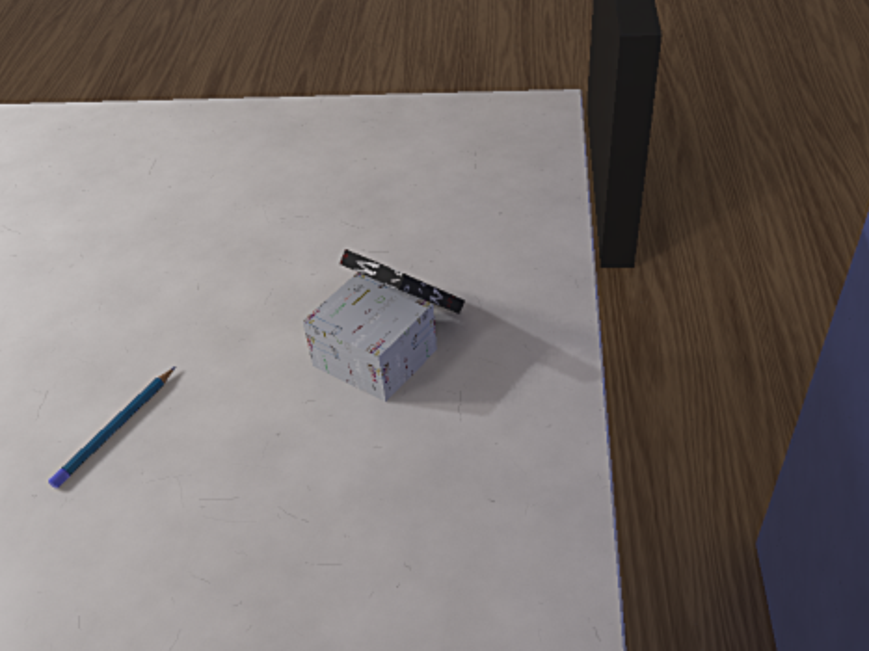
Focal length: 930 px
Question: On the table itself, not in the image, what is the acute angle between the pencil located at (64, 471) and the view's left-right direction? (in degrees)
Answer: about 59°

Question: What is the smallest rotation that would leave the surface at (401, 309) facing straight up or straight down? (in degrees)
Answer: about 0°

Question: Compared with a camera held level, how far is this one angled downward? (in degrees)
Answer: about 43°

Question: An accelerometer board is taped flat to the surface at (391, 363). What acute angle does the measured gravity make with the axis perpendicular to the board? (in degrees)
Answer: about 90°

